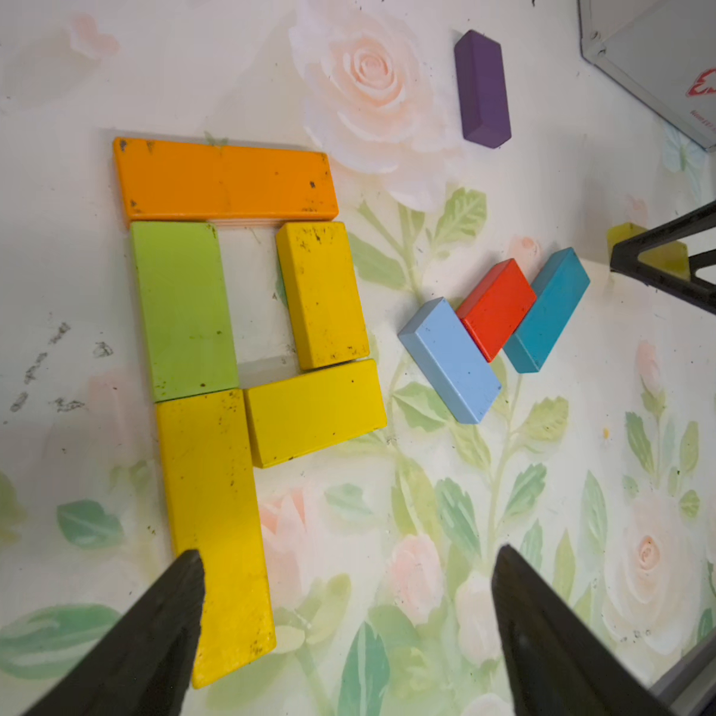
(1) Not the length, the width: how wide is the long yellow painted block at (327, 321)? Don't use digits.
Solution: three centimetres
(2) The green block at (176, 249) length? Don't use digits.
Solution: six centimetres
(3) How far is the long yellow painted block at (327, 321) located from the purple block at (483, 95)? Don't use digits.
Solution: eighteen centimetres
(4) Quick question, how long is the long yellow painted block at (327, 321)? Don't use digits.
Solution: six centimetres
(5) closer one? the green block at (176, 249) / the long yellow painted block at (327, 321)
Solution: the green block
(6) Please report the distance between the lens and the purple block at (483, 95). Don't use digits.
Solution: twenty-five centimetres
